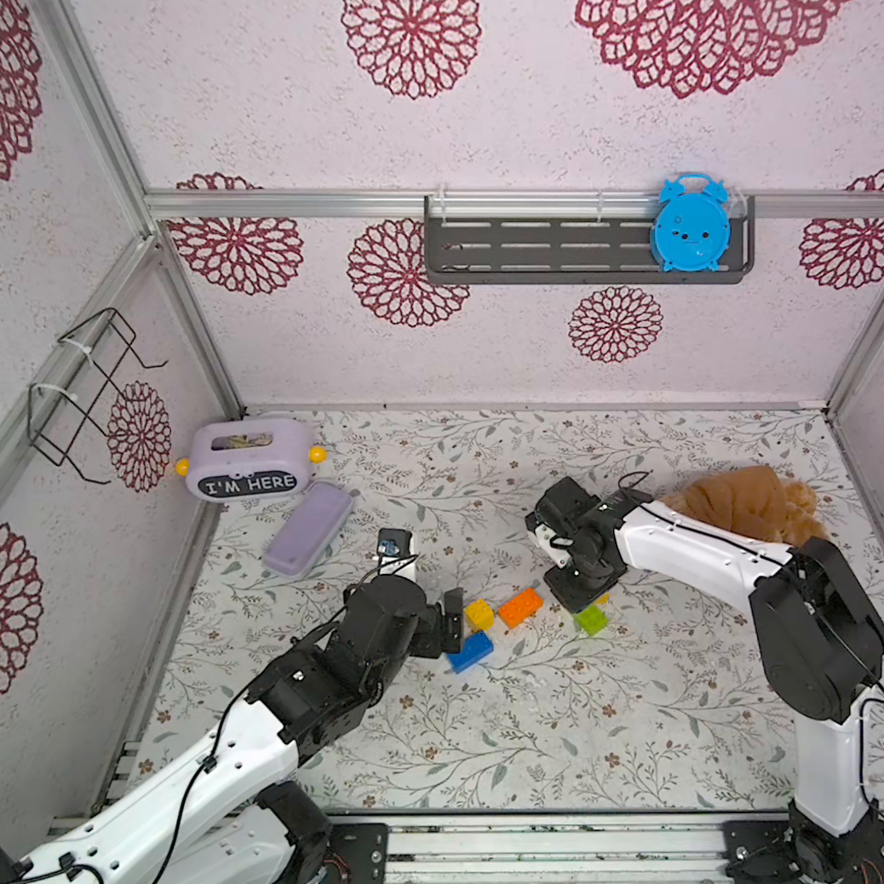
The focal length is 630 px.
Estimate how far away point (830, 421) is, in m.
1.271
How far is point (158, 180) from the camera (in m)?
0.930
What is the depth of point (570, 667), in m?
0.910
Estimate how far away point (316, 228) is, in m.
0.996
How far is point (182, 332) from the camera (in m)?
1.095
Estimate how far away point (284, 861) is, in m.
0.627
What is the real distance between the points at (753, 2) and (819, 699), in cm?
79.5
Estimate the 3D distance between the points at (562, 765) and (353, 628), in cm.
40.9
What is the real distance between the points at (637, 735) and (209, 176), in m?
1.000
